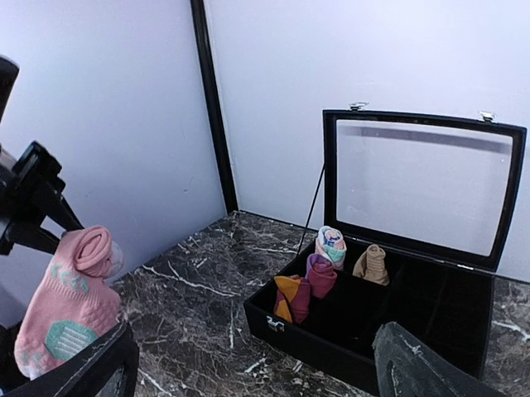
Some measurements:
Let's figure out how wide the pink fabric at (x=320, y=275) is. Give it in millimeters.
50 mm.
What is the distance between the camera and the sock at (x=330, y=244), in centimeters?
49.7 cm.
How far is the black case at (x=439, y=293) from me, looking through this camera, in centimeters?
37.9 cm.
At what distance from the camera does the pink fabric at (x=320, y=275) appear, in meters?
0.430 m.
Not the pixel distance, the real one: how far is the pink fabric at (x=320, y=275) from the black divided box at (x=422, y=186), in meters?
0.234 m.
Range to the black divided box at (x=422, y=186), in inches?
17.1 in.
